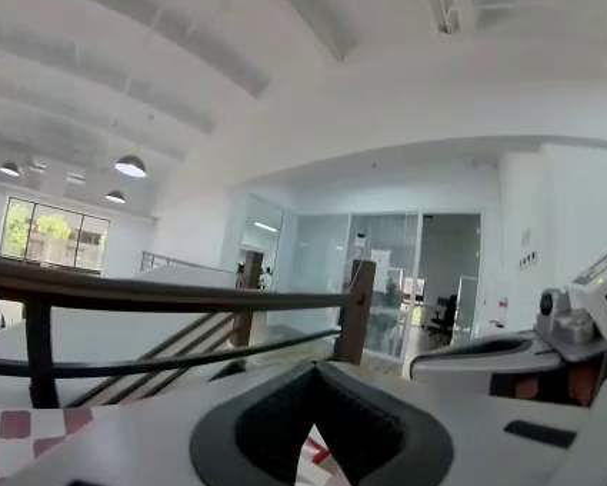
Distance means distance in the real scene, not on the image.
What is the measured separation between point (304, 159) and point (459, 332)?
11.332 feet

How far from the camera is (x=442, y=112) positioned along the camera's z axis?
1.319 meters

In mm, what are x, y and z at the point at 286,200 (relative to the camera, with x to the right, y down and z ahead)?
(-370, -909, 4606)

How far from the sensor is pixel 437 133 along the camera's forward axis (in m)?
1.320

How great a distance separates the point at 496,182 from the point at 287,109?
311.9cm

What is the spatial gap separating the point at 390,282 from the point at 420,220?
1095 millimetres

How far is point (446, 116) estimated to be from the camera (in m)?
1.293

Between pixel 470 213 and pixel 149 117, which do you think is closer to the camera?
pixel 470 213

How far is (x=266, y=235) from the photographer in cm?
457.8

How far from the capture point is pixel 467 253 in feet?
10.202

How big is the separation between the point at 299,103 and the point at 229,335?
2886mm

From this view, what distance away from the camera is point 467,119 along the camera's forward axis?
46.78 inches

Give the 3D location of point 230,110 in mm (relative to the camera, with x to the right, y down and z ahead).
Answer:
(-1317, -2391, 3516)

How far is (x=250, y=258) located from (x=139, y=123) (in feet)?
13.480

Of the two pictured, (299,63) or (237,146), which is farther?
(237,146)

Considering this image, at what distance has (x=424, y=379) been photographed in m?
0.118

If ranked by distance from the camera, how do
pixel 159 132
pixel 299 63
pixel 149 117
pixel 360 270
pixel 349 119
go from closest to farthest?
pixel 360 270 → pixel 349 119 → pixel 299 63 → pixel 149 117 → pixel 159 132

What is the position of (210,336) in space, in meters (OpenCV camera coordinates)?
(-1.004, 0.989, 2.094)

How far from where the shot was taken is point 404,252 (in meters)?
3.207

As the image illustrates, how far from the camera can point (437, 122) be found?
1.330 m

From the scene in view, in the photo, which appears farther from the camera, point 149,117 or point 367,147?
point 149,117

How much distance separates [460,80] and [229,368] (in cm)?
353.7

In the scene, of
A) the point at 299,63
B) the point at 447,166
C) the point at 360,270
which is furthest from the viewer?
the point at 447,166
